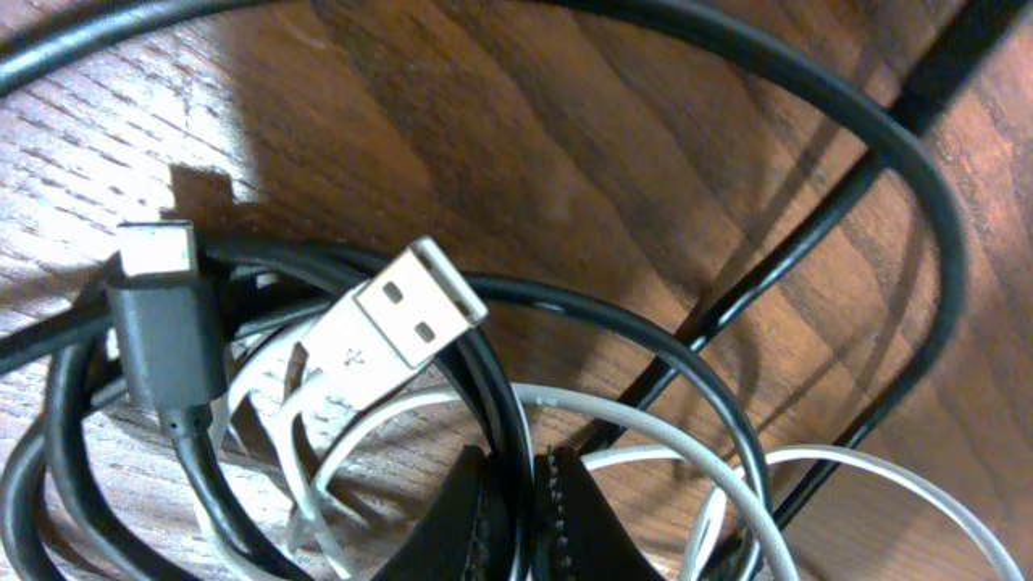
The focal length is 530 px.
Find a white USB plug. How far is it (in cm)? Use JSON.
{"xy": [407, 313], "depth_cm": 6.7}
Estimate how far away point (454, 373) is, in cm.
8.2
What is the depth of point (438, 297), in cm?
6.6
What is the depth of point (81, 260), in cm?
7.5
